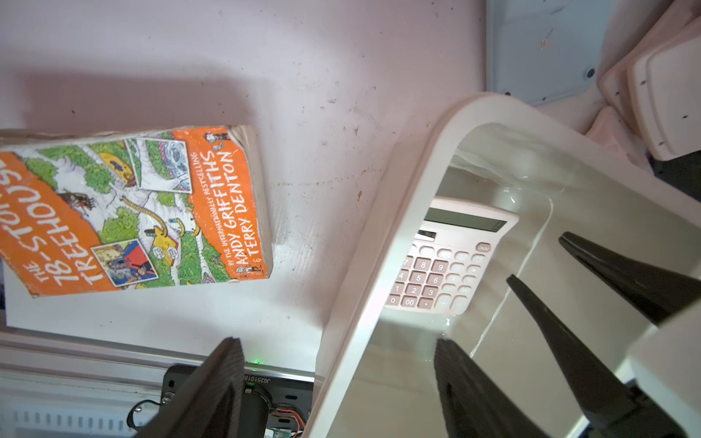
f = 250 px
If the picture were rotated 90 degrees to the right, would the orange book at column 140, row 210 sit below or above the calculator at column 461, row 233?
above
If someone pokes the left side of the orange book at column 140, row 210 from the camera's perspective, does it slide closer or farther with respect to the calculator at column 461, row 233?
closer
